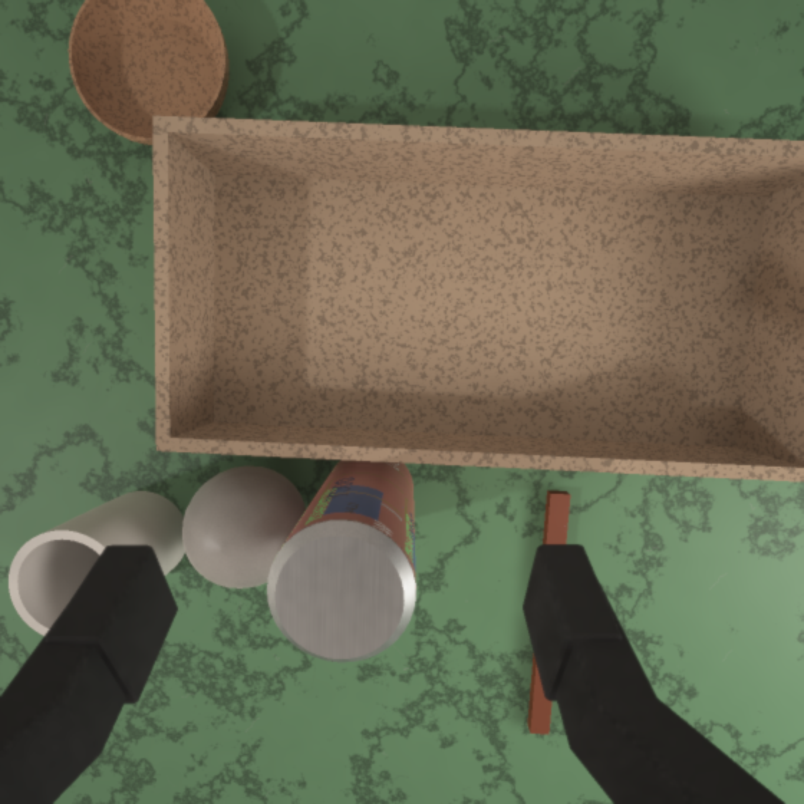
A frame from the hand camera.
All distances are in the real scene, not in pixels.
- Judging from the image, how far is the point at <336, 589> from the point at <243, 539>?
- 3.6 inches
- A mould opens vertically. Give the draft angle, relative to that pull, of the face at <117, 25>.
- 47 degrees
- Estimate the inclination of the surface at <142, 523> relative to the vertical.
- 0 degrees
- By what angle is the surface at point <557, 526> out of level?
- 0 degrees
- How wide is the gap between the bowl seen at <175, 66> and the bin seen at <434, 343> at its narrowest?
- 0.3 inches
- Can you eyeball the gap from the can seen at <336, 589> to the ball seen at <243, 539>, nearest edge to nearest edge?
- 0.4 inches
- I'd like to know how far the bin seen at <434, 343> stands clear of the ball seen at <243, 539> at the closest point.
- 0.5 inches
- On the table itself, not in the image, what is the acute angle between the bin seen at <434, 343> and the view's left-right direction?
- 3 degrees
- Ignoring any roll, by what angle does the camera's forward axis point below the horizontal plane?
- 84 degrees
